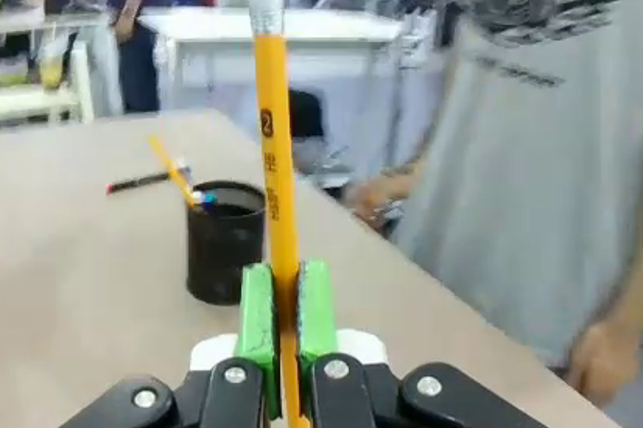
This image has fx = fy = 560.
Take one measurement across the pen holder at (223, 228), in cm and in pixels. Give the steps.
Real size ≈ 12.3 cm
Edges: (225, 181), (225, 304)
Size in pixels = 304 - 181 = 123 px
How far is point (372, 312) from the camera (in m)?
0.53
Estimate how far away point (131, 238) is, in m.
0.62
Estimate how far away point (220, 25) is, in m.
2.21
